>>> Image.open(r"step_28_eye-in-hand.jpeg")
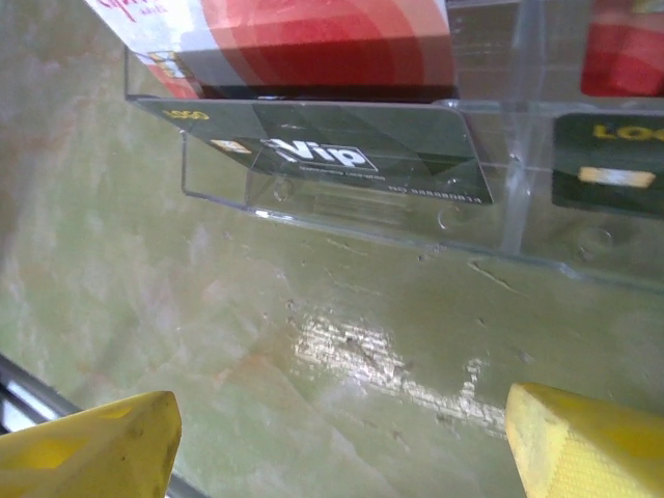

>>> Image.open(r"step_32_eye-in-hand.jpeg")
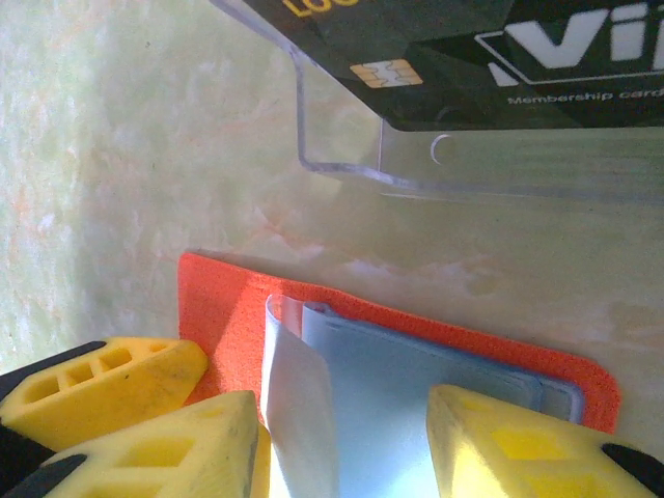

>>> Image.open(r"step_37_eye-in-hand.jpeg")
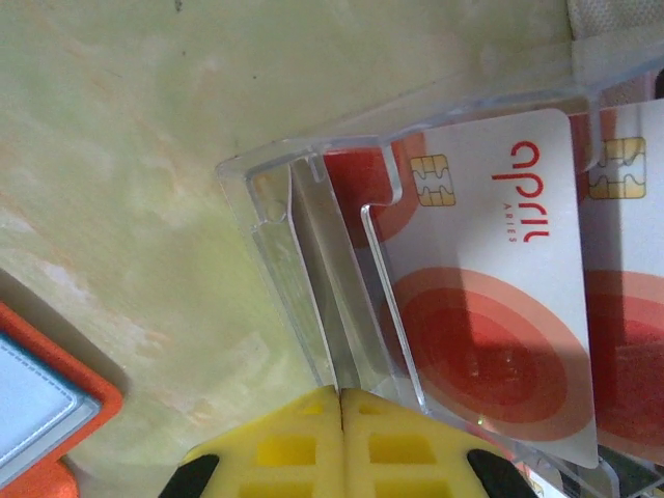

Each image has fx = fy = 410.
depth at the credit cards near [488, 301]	8.5 cm.
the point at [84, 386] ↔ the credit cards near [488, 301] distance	11.7 cm.
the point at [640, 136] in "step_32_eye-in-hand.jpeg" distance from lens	7.3 cm.
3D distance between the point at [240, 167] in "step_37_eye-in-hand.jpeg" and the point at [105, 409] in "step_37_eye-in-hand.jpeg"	8.6 cm.
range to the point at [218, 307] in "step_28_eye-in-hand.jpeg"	17.0 cm.
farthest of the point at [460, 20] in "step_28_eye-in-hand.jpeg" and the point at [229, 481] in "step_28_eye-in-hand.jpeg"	The point at [229, 481] in "step_28_eye-in-hand.jpeg".
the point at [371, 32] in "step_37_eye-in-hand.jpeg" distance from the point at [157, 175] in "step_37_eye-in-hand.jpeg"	7.5 cm.
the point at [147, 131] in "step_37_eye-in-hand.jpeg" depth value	10.9 cm.
